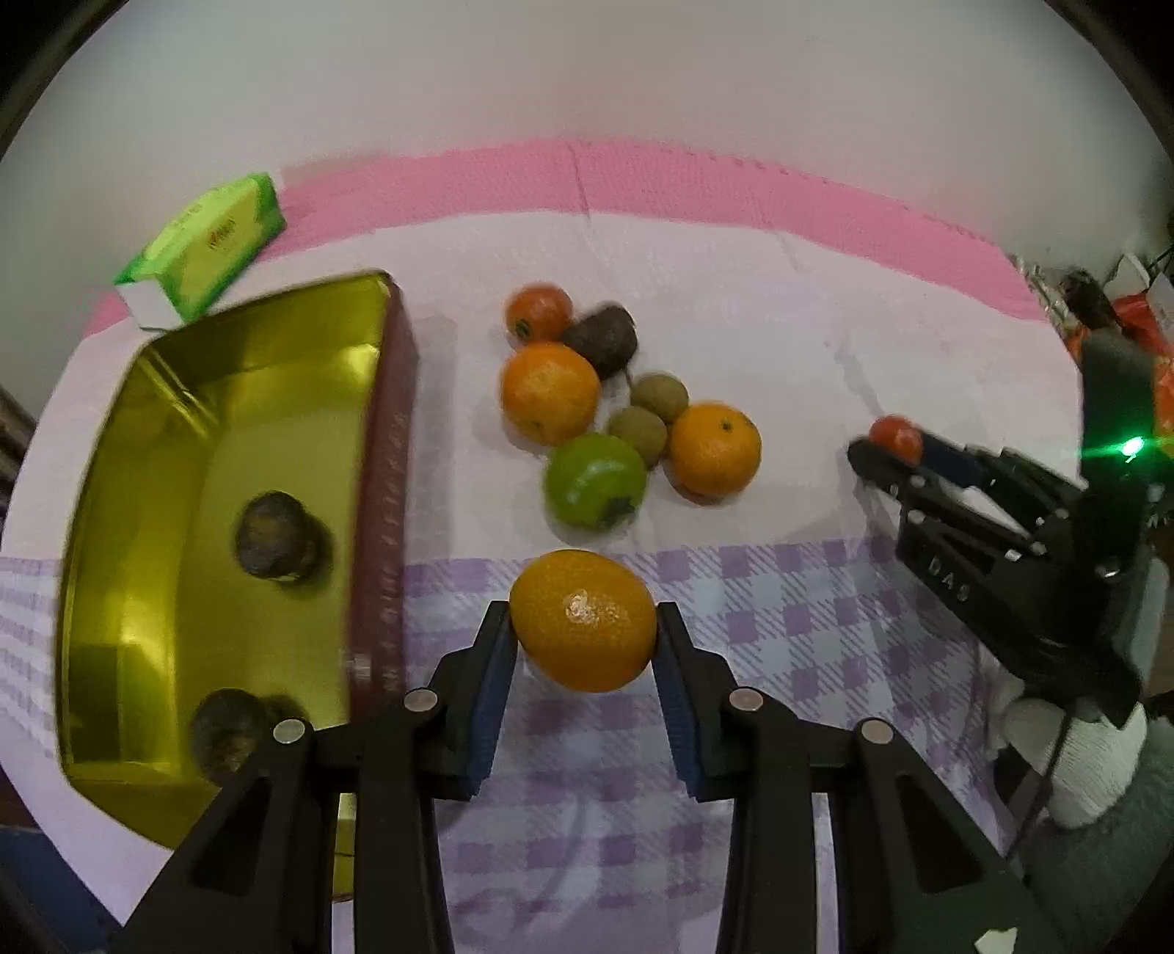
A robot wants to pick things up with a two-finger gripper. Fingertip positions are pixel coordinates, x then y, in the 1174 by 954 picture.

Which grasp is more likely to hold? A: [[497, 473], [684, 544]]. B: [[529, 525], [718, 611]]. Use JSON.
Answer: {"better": "A", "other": "slips"}

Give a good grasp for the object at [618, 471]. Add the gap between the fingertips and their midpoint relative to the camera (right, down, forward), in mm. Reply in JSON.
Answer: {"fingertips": [[519, 487], [666, 512]], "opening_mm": 57, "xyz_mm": [3, 0, 171]}

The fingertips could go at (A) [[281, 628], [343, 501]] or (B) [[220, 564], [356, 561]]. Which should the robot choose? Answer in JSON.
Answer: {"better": "B", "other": "slips"}

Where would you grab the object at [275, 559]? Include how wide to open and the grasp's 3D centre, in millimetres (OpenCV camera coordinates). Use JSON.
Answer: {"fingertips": [[251, 603], [318, 487]], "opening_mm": 58, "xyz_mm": [-124, 19, 157]}

